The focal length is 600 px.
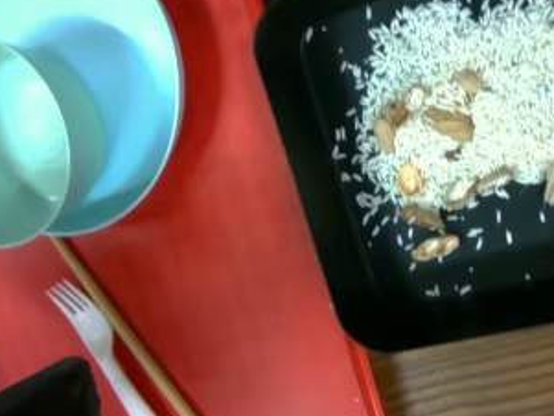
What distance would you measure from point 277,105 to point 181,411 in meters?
0.217

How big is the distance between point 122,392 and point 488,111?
0.957 ft

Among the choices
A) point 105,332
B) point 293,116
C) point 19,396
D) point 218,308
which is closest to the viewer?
point 19,396

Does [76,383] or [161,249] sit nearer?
[76,383]

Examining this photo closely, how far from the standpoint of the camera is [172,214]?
1.249 ft

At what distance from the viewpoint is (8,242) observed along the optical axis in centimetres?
38.0

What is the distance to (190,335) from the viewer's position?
0.397 metres

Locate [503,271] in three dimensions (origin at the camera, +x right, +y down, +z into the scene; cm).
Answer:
(12.2, 3.5, 30.9)

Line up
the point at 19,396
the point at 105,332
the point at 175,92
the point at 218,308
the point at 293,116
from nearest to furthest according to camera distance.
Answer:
the point at 19,396
the point at 293,116
the point at 175,92
the point at 218,308
the point at 105,332

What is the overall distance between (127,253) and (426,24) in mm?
232

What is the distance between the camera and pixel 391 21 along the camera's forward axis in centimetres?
30.2

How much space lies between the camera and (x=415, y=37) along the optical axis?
29.8 centimetres

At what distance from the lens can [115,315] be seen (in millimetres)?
411

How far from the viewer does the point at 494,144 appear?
11.50 inches

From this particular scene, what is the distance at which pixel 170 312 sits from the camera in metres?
0.398

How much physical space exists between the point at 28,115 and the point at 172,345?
0.170m

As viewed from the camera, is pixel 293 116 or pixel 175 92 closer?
pixel 293 116

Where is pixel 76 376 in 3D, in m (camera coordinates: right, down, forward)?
(-0.029, 0.025, 0.097)

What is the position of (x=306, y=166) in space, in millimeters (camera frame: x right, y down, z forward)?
(16, -22, 314)

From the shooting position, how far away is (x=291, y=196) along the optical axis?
34.8 cm

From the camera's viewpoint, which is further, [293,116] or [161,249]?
[161,249]

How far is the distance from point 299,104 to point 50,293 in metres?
0.224

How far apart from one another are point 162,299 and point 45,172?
0.110 m
